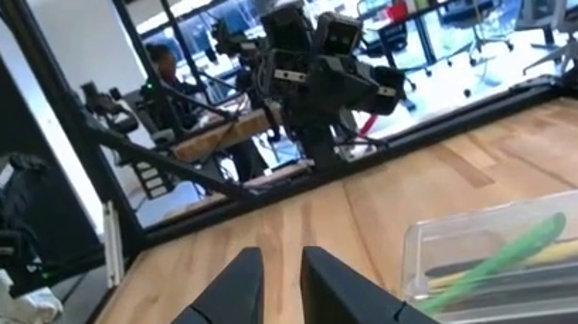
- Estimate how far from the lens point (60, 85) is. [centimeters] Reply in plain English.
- In camera coordinates, point (60, 85) has a depth of 70.6 centimetres.
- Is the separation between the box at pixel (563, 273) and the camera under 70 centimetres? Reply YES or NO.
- YES.
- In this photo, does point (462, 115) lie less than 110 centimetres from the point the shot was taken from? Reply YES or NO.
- YES.
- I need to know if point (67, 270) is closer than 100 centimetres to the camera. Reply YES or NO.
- YES.
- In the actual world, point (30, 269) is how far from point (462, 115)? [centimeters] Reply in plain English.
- Going straight from point (30, 269) to point (462, 115) covers 81.0 centimetres.
